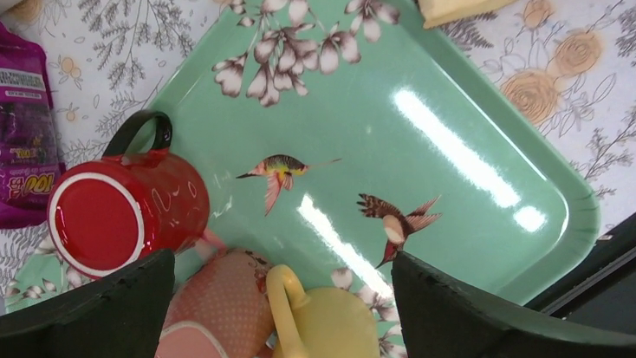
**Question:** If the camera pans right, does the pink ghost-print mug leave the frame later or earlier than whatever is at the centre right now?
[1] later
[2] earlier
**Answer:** [2]

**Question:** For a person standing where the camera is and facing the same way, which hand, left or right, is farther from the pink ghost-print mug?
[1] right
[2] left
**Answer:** [1]

